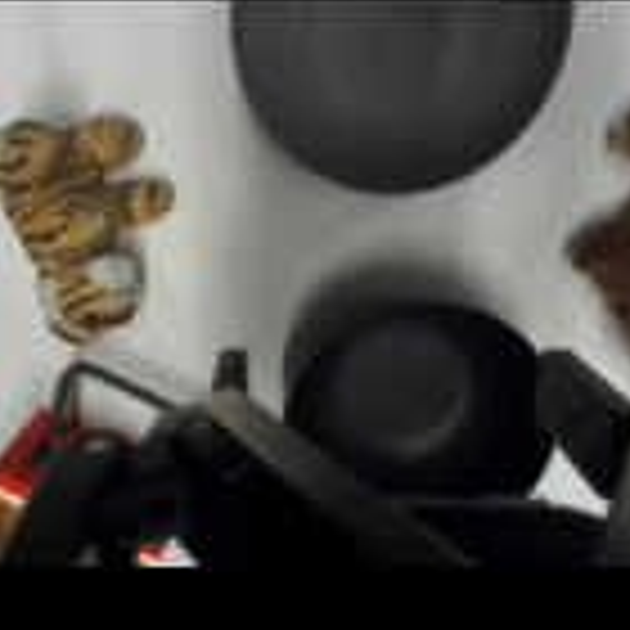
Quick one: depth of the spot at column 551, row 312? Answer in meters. It's about 0.398 meters away.
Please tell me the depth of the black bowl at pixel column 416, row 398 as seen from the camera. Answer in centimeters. 40.3 centimeters, roughly.
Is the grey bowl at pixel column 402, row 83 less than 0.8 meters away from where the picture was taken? Yes
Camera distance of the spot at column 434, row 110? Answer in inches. Maybe 13.4 inches.
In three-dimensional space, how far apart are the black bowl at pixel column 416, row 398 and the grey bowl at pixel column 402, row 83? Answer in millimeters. Estimated: 217 millimeters.
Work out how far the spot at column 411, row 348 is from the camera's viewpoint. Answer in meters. 0.391 meters from the camera.
